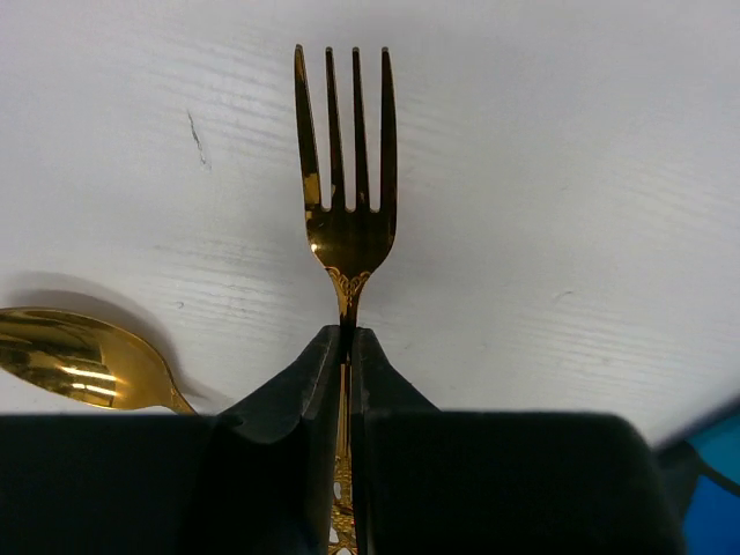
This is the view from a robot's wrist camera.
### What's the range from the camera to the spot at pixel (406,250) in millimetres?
167 millimeters.

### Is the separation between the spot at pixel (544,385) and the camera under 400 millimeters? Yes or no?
Yes.

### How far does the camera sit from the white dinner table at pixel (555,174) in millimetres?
160 millimeters.

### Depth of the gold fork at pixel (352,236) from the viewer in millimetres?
135 millimeters.

